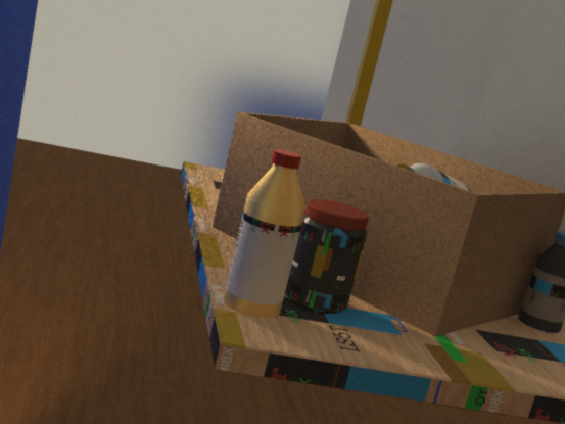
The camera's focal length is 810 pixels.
closest to lens, pixel column 199, row 395 or the bottle near column 267, row 240	The bottle near column 267, row 240
depth offset pixel column 106, row 403 relative to the jar near column 327, row 256	138 cm
pixel column 518, row 305 z distance from camera	109 cm
camera range to pixel column 482, row 189	117 cm
pixel column 254, row 252 camera distance	85 cm
the jar near column 327, row 256 distance from the bottle near column 267, row 240	9 cm
lens-to-pixel column 303, row 261 distance	91 cm
